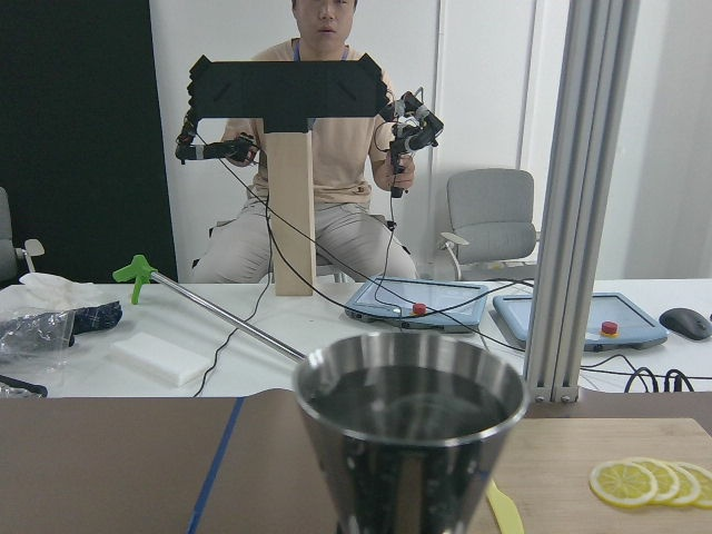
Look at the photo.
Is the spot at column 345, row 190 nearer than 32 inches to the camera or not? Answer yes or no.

no

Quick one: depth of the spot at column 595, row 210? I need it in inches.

around 22.5 inches

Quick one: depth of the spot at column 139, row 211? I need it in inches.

around 95.0 inches

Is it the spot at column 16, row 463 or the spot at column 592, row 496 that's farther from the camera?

the spot at column 16, row 463

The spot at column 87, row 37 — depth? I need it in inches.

around 85.7 inches

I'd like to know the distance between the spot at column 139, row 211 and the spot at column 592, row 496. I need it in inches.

around 92.1 inches

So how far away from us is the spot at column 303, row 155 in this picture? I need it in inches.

around 46.4 inches

